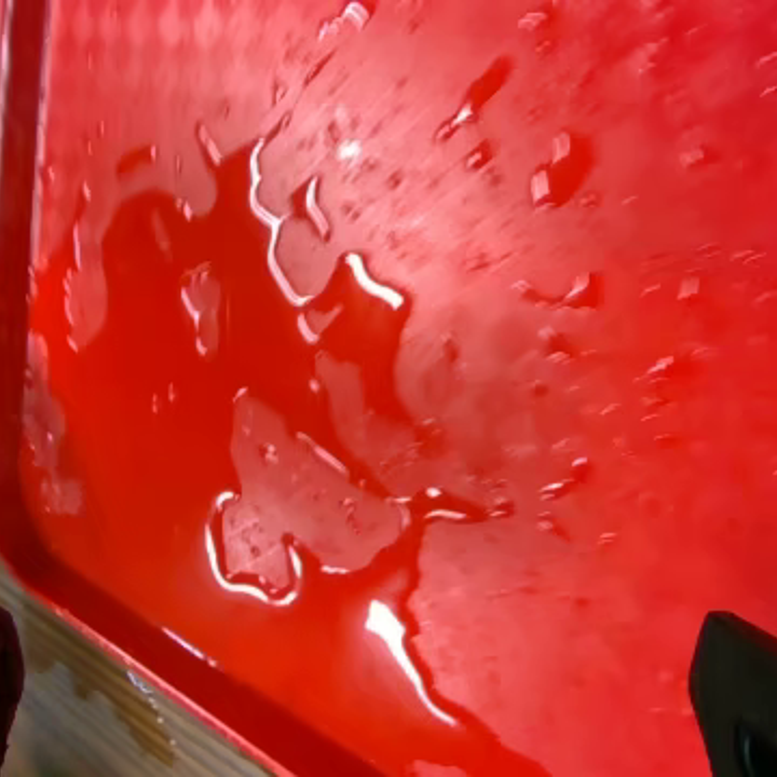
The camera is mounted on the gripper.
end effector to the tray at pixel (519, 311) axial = 11.2 centimetres
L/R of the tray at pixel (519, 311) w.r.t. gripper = right
